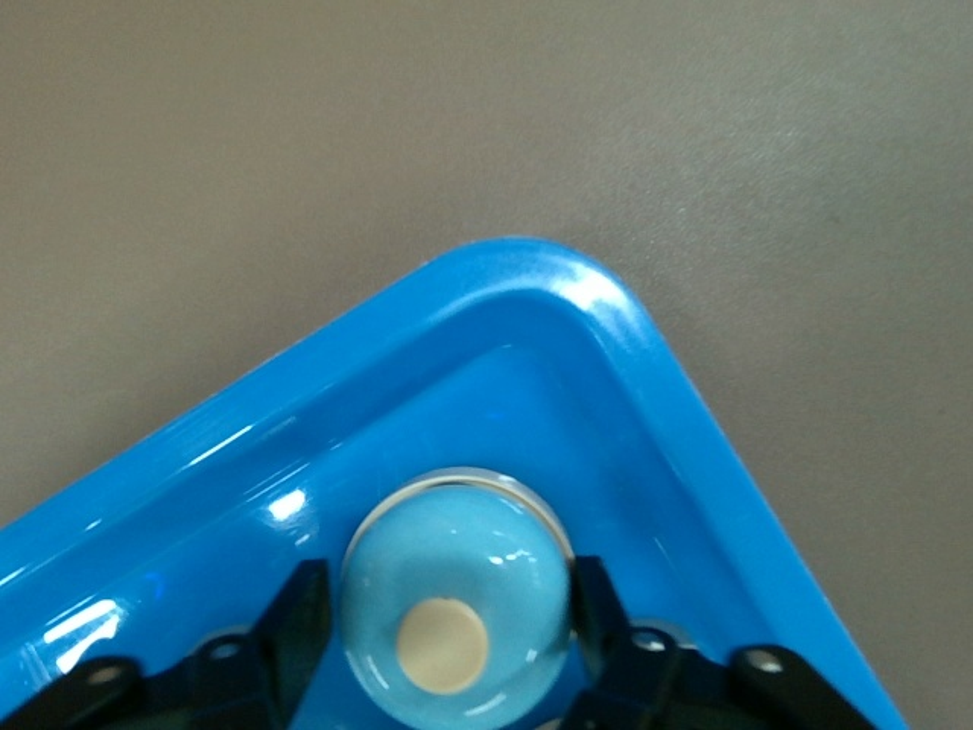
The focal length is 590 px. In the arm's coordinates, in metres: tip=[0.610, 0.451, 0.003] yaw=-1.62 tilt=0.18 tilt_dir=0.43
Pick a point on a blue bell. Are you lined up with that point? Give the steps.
Blue bell: at (455, 590)
Spot straight below the gripper: (451, 581)
Offset right in the image ≈ 0.006 m
Offset up in the image ≈ 0.009 m
Image right, in the arm's axes = (cos(yaw), sin(yaw)) = (cos(-1.62), sin(-1.62)) = (-0.049, -0.999)
Image up, in the arm's axes = (-sin(yaw), cos(yaw)) = (0.999, -0.049)
Move = offset right × image right + offset up × image up = 0.006 × (-0.049, -0.999) + 0.009 × (0.999, -0.049) = (0.009, -0.006) m
Target = tip + move = (0.610, 0.451) + (0.009, -0.006) = (0.619, 0.445) m
Length of the move = √(0.009² + (-0.006)²) = 0.011 m
Lined up (within 0.02 m)? 0.011 < 0.02, so yes
